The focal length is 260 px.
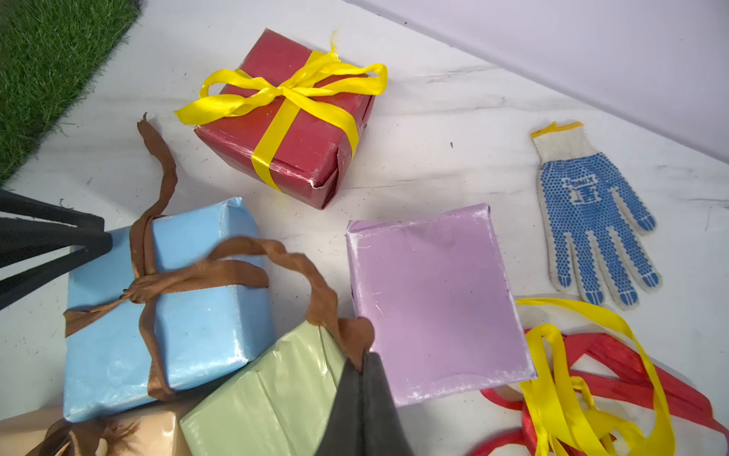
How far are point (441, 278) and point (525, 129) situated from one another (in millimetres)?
265

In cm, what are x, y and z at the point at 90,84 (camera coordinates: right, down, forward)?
(-36.4, -17.3, 34.4)

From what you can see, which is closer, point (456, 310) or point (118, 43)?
point (456, 310)

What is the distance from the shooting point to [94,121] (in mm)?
330

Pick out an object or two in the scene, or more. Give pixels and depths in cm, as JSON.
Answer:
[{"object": "back wall", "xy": [592, 39], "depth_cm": 33.4}]

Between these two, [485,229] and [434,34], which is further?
[434,34]

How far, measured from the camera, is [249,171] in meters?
0.278

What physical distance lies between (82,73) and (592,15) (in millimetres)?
658

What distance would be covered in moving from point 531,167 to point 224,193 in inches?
15.48

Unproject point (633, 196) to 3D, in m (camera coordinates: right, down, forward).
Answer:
(0.350, -0.030, 0.325)

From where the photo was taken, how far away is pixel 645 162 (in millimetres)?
345

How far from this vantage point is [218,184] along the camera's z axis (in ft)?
1.031

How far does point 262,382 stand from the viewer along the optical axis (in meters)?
0.202

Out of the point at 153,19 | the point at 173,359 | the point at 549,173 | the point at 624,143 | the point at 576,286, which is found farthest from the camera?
the point at 153,19

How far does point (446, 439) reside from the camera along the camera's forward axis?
25.3cm

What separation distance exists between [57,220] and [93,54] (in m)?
0.297

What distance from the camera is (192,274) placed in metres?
0.204

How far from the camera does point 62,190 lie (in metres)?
0.305
